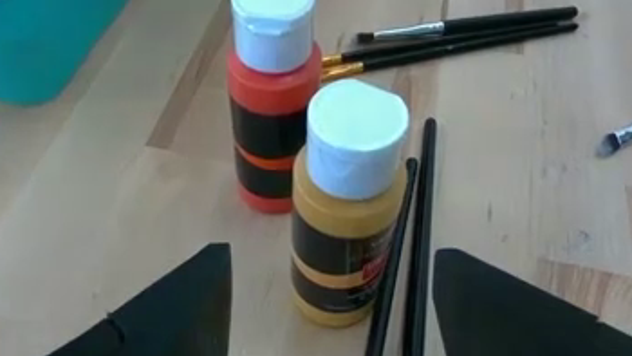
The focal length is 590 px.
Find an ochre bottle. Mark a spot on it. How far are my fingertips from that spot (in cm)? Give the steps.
Where the fingertips would meet: at (335, 269), depth: about 11.0 cm
Ochre bottle: at (351, 170), depth: about 15.8 cm
Forward = object depth - fingertip depth = 15.8 - 11.0 = 4.8 cm
Right of the fingertips: about 0.9 cm
Down from the fingertips: about -1.8 cm
Straight-line distance = sqrt(forward^2 + right^2 + down^2) = sqrt(4.8^2 + 0.9^2 + (-1.8)^2) = 5.2 cm
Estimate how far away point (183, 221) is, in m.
0.250
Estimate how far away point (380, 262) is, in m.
0.204
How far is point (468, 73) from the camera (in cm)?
30.4
